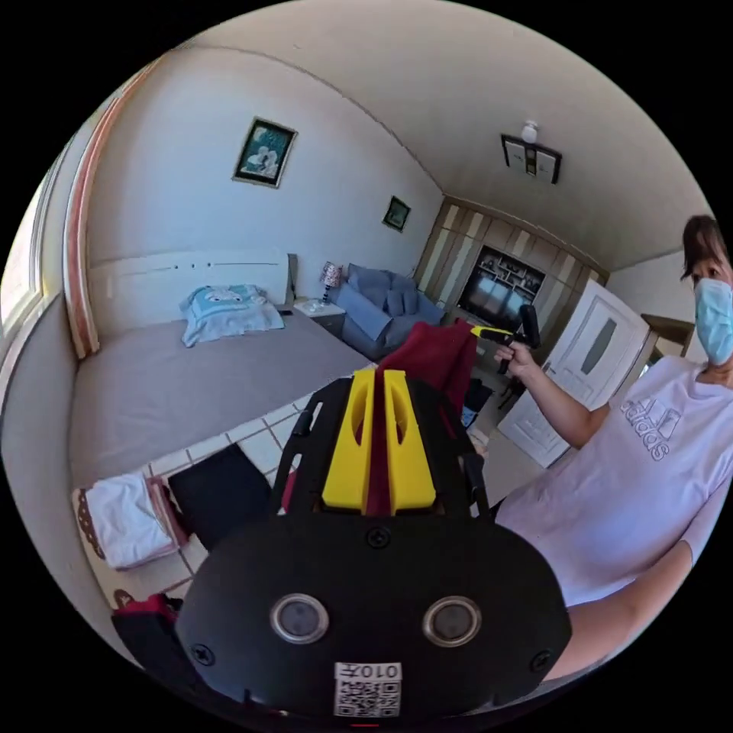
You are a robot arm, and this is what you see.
From the viewpoint of this photo, point [333, 340] is 2.24 m away.
Measured in 3D, the distance from point [404, 311] to point [361, 330] is 1.66 m.
Looking at point [221, 500] and point [531, 424], the one further back is point [531, 424].
The depth of point [271, 402] is 1.33 m.
